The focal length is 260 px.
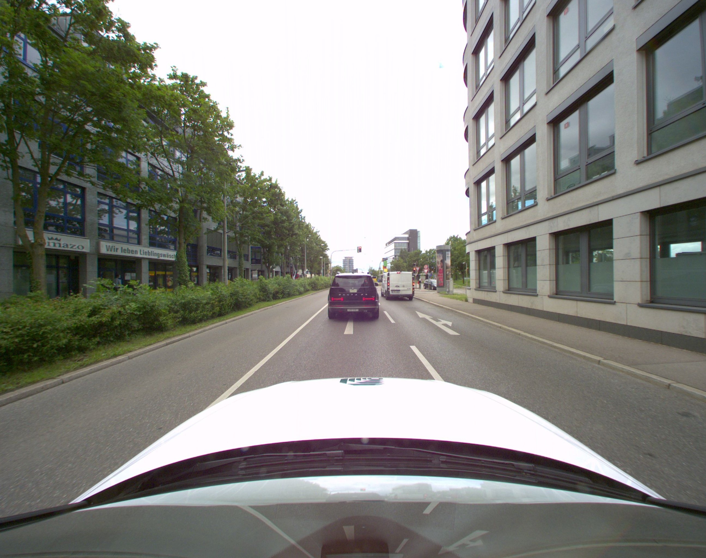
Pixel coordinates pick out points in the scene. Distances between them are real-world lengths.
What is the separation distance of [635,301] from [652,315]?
426 millimetres

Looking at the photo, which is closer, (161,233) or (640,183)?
(640,183)

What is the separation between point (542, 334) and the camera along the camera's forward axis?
647 cm

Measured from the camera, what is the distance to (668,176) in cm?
519

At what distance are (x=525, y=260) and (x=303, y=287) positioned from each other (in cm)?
1969

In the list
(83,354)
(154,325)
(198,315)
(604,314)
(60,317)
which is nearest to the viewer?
(60,317)

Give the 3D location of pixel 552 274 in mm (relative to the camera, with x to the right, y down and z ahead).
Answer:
(6279, -97, 8531)

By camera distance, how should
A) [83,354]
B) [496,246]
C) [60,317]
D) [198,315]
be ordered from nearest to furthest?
1. [60,317]
2. [83,354]
3. [198,315]
4. [496,246]

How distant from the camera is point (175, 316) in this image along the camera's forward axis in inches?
310

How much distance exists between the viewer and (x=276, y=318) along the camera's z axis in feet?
34.2

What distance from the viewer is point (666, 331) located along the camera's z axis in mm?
5309

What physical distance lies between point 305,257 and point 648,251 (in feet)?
170

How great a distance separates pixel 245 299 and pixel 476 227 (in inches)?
474

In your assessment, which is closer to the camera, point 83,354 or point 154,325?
point 83,354

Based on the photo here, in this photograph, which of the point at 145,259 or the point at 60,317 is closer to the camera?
the point at 60,317

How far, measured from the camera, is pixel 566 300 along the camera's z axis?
785 centimetres

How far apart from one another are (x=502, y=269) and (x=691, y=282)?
6213mm

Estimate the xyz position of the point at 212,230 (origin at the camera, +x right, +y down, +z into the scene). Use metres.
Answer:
(-15.50, -4.98, 28.19)

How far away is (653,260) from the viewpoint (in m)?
5.73

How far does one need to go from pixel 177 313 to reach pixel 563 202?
40.8 feet

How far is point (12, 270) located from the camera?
11.7 metres

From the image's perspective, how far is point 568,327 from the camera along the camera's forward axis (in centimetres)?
713

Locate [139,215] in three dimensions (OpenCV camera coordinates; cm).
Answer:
(-1548, -434, 1870)
